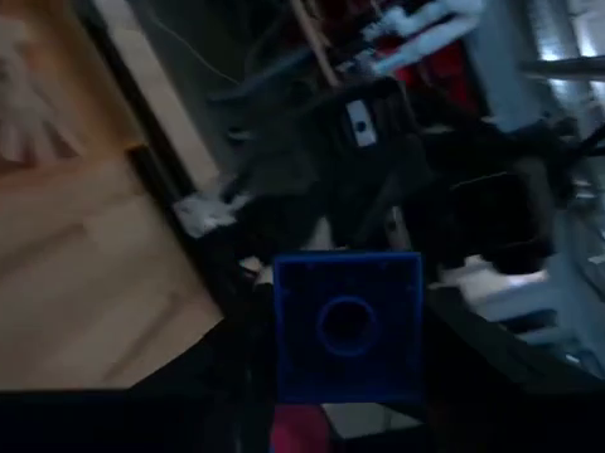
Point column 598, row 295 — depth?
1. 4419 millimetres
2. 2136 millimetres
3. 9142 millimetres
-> 1.
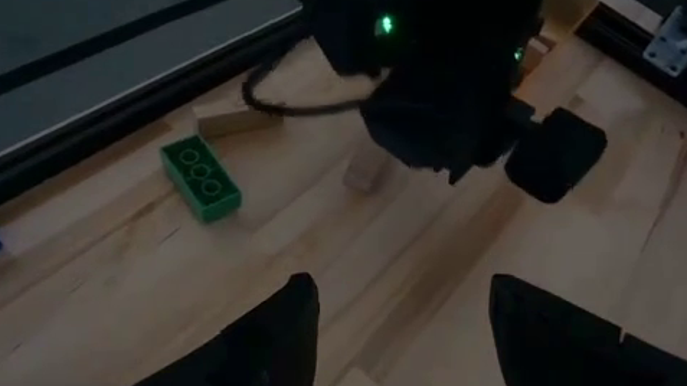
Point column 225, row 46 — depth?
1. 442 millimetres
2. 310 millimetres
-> 1.
